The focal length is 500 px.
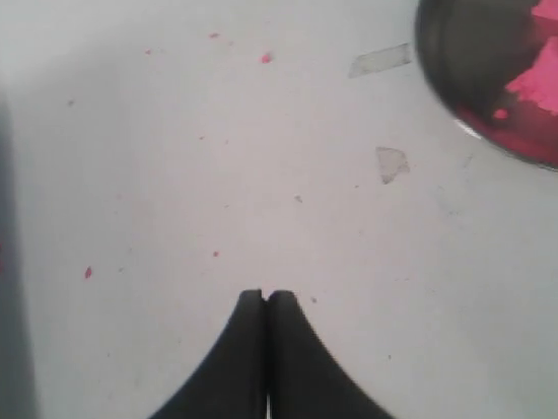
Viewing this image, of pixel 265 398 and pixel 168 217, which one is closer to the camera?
pixel 265 398

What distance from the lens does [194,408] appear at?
0.235 feet

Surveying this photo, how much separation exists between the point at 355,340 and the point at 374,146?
5.77 inches

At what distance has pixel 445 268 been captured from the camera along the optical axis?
0.343m

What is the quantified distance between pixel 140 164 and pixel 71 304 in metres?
0.122

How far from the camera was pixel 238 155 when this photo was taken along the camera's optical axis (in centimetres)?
40.3

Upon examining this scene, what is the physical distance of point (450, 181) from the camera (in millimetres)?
367

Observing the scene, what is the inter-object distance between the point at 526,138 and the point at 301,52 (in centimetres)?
19.1

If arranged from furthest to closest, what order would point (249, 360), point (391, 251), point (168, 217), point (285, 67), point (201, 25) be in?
1. point (201, 25)
2. point (285, 67)
3. point (168, 217)
4. point (391, 251)
5. point (249, 360)

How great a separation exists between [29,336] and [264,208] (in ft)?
0.646

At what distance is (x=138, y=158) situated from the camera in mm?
416

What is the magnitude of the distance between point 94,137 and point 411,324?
30.0 cm

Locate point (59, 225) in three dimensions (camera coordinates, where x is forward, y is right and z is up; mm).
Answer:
(402, -178, -13)

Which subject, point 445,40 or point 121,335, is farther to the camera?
point 445,40

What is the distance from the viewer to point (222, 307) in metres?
0.355

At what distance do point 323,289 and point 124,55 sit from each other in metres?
0.291

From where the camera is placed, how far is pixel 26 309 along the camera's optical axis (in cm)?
37.7

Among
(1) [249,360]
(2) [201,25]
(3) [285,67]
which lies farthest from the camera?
(2) [201,25]

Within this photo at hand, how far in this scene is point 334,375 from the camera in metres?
0.082

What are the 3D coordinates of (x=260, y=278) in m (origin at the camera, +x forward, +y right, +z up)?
(0.360, -0.014, -0.049)

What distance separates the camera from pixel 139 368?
1.140 ft

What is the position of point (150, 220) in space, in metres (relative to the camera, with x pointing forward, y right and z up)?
(0.392, -0.101, -0.009)
